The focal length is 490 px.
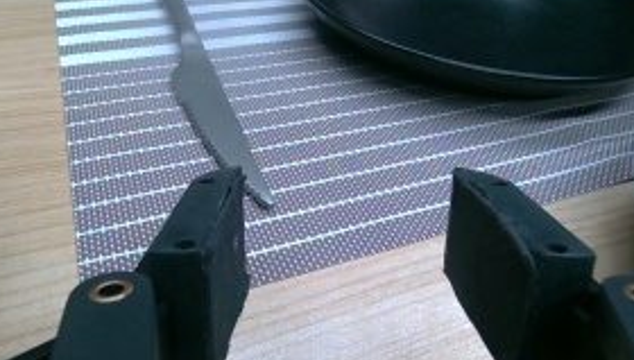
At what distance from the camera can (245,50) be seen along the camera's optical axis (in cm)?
25.8

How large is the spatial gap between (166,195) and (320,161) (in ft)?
0.198

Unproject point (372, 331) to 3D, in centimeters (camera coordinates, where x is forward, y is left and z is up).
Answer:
(14.2, -1.6, -4.4)

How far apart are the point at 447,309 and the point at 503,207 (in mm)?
76

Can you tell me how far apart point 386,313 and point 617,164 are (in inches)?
5.31

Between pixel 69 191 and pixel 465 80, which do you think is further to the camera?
pixel 465 80

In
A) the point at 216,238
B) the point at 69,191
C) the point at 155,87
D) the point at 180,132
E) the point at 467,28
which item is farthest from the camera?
the point at 467,28

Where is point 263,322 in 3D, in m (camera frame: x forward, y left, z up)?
(0.140, 0.015, -0.041)

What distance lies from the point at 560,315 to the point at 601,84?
0.579ft

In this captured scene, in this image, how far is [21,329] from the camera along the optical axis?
0.130 meters

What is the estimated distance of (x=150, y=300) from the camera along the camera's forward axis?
65 mm

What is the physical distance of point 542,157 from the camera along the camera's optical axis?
212 millimetres

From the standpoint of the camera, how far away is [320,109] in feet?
0.729

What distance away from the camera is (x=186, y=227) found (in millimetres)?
77

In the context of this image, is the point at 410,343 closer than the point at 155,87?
Yes

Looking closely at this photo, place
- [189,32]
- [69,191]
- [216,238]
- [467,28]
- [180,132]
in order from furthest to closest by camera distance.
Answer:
[467,28] → [189,32] → [180,132] → [69,191] → [216,238]

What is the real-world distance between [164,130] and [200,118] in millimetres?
16

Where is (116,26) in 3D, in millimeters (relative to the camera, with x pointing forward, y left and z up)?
(267, 111, 85)

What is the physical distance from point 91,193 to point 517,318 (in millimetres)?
147

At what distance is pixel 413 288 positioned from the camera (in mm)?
154

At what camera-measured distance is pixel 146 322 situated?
2.40 inches

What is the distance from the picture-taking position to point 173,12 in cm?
27.7

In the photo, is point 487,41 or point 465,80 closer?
point 465,80
